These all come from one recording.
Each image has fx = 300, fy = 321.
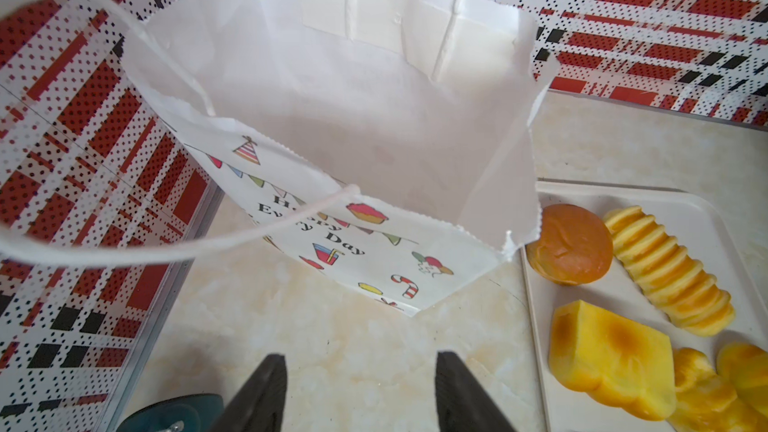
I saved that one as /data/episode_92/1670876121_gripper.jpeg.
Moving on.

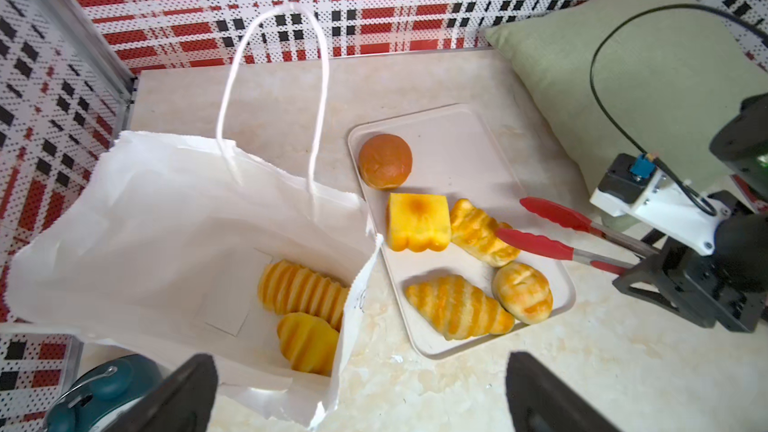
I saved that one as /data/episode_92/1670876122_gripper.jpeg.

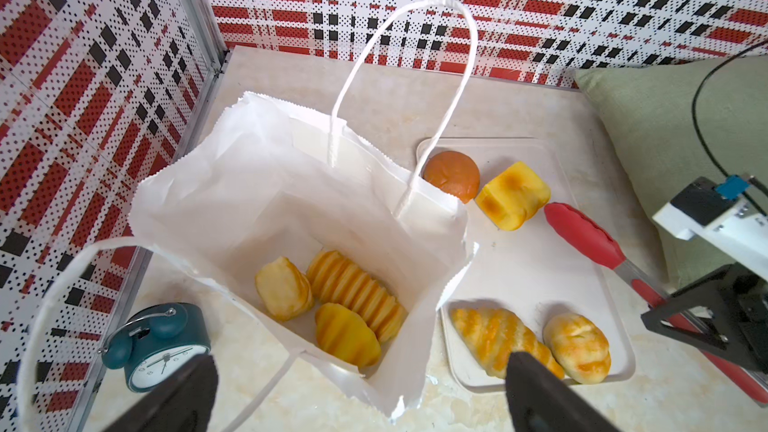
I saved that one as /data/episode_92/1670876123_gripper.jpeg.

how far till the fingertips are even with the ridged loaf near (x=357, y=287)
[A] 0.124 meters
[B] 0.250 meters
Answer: B
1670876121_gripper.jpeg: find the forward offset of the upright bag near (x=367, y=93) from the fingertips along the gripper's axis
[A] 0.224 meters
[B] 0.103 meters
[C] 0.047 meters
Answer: A
